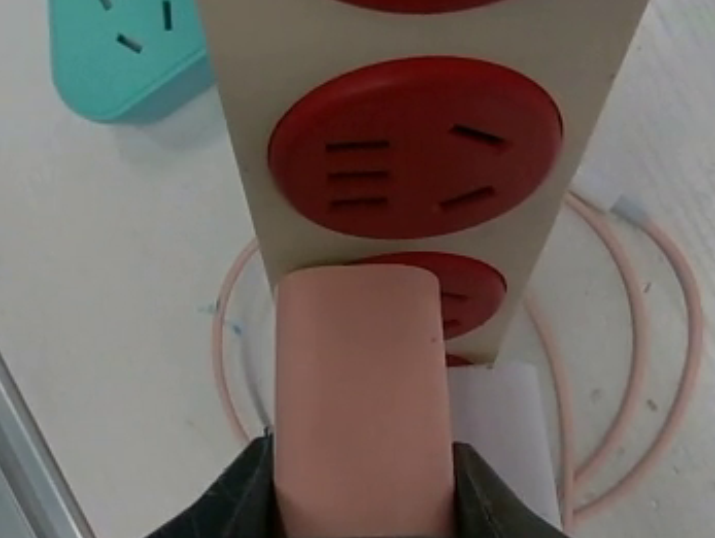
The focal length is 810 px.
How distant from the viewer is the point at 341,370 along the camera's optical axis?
0.123 meters

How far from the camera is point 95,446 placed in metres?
0.276

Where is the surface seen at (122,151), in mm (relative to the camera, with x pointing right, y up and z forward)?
(-76, 37, 269)

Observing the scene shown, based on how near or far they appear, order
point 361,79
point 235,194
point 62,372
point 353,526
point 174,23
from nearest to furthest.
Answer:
point 361,79 < point 353,526 < point 174,23 < point 235,194 < point 62,372

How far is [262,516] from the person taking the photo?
0.111 metres

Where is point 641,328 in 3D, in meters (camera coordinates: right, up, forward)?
(0.079, -0.017, 0.224)

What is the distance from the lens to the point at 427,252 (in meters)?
0.129

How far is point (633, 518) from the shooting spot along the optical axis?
225 millimetres

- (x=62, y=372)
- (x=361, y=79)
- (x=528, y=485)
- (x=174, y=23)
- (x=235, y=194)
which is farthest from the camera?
(x=62, y=372)

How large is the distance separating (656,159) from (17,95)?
0.672ft

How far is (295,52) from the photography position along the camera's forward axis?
86mm

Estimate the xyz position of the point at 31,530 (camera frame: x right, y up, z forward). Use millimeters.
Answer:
(-116, -93, 282)

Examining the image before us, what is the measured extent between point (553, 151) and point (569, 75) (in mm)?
12

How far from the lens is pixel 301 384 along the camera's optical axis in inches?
4.83

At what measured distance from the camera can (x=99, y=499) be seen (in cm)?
27.5

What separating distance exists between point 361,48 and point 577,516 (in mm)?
184

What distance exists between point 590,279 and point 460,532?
0.433 feet

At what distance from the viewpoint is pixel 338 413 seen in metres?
0.121

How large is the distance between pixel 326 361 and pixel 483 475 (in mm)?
29

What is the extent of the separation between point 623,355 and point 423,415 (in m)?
0.124

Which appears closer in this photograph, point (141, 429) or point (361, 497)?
point (361, 497)

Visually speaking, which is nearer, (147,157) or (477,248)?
(477,248)

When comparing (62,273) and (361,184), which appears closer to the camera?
(361,184)
